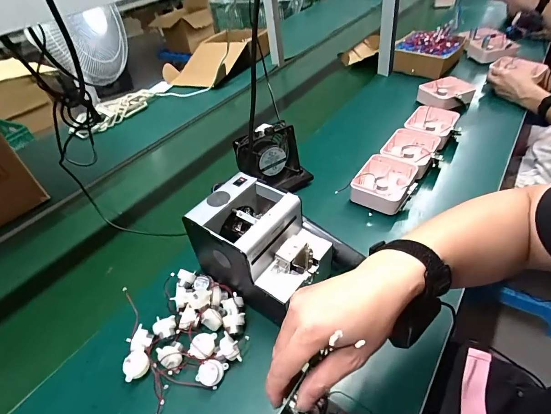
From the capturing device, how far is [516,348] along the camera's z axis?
1078 millimetres

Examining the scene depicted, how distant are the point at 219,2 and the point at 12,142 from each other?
5.236ft

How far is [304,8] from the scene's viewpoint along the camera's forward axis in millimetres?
1944

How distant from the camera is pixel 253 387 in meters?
0.422

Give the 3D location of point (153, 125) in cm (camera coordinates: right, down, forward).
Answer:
(-43.2, -28.7, 114.6)

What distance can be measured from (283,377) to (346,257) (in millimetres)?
290

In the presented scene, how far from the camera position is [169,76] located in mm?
1333

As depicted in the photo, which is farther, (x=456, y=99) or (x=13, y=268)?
(x=456, y=99)

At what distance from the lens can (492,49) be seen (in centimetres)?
103.9

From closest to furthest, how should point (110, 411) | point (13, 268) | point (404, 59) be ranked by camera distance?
point (110, 411), point (13, 268), point (404, 59)

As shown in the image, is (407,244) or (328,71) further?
(328,71)

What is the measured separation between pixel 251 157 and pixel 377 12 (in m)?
1.341

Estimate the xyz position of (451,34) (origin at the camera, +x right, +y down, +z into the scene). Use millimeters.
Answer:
(565, -550, 1037)

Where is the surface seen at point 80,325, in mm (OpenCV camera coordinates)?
(-378, 229, 629)

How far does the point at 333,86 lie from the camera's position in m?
1.131

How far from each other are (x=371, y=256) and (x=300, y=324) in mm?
111

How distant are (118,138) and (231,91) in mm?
418

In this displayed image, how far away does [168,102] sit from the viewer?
3.785 feet

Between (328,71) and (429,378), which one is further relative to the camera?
(328,71)

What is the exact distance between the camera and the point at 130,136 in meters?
1.097

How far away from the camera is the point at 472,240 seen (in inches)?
13.22

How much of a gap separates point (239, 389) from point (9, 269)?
0.641m

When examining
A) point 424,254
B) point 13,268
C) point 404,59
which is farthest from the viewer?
point 404,59
